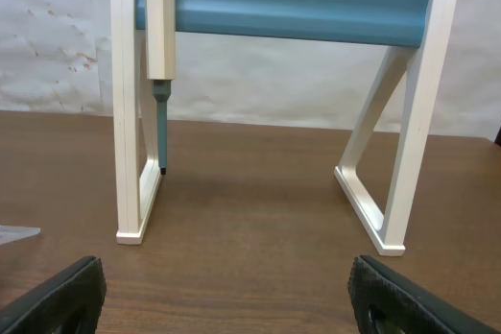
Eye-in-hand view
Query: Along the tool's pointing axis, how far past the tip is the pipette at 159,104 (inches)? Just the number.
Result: 8.0
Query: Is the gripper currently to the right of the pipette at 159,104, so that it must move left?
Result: yes
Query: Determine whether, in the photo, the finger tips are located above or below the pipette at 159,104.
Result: below
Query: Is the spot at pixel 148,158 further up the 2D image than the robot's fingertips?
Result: yes
